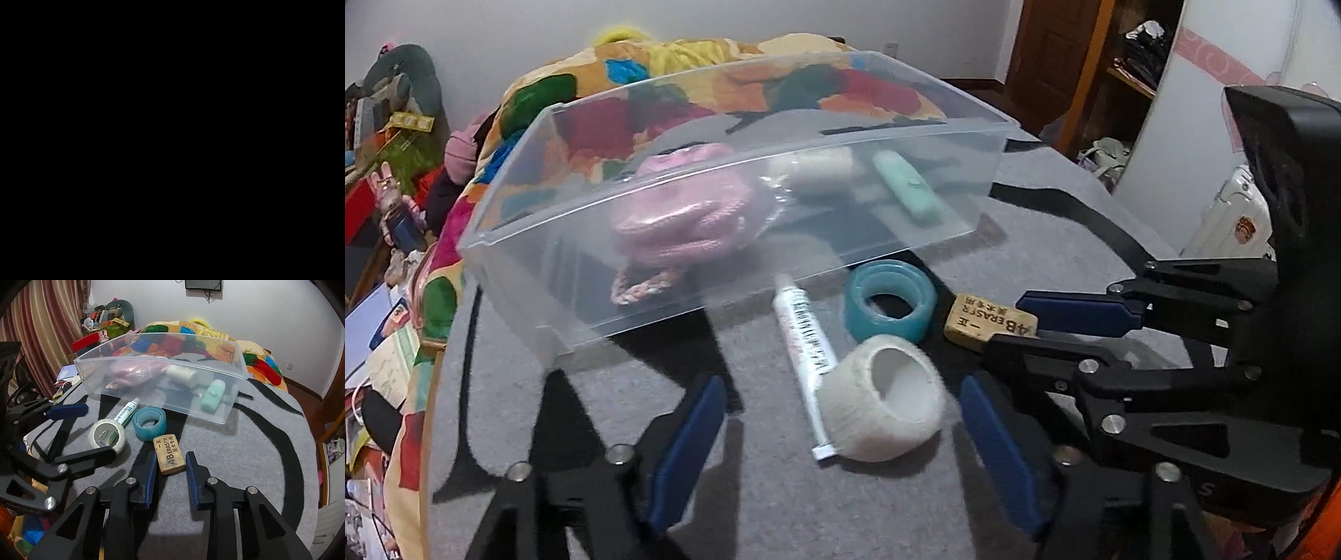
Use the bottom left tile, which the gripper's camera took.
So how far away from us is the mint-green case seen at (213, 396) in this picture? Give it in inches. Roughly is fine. Its depth is about 5 in.
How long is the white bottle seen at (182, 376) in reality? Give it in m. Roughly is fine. I make the white bottle seen at (182, 376) about 0.03 m.
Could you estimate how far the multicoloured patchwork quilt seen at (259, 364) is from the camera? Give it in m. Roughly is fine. The camera is 0.47 m from the multicoloured patchwork quilt seen at (259, 364).
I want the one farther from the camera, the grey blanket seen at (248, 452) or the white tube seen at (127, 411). The white tube sits farther back.
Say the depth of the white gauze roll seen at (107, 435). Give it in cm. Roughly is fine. 13 cm from the camera.
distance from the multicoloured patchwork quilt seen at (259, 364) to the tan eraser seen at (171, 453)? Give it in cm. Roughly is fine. About 61 cm.
